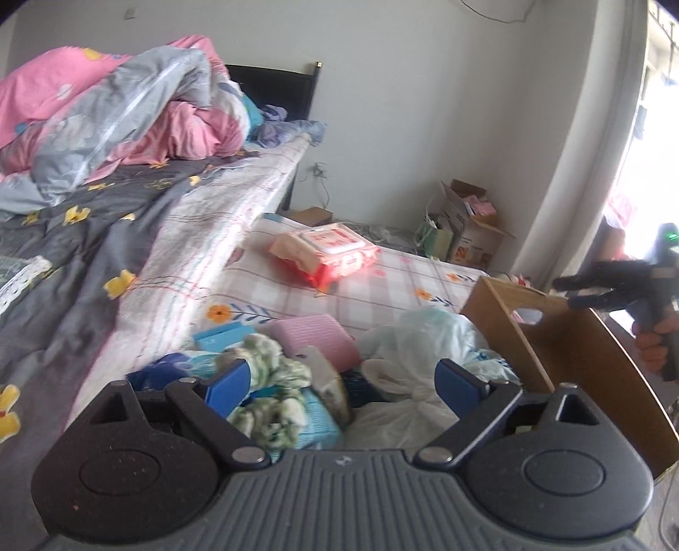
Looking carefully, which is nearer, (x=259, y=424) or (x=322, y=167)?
(x=259, y=424)

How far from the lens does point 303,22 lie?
54.04 inches

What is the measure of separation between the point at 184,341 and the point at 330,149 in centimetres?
179.5

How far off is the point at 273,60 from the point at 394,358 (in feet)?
6.34

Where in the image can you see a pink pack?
(318, 339)

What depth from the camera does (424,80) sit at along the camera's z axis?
5.187 feet

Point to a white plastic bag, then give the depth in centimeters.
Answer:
[407,394], 27.8 centimeters

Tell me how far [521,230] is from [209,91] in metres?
1.68

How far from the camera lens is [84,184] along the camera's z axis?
23.80 inches

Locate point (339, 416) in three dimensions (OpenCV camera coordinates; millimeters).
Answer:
(-4, 119, 276)

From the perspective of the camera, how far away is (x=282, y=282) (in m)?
0.50

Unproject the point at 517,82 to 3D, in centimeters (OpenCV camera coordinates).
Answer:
(114.3, -135.7, 151.1)

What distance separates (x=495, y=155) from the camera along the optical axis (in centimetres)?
182.7

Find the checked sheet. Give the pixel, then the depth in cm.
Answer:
(382,288), 56.7 cm

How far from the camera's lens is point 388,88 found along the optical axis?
1.62 meters

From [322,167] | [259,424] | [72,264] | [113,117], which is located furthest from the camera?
[322,167]

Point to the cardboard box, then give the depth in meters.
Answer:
[564, 347], 0.514 meters

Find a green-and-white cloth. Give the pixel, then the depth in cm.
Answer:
[271,368], 22.2 cm

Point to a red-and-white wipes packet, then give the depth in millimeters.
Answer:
(326,250), 518 millimeters

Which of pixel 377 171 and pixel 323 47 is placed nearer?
pixel 323 47

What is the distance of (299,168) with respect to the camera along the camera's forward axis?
1.90 meters

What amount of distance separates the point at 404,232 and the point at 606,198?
4.378 ft

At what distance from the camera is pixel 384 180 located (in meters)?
1.95
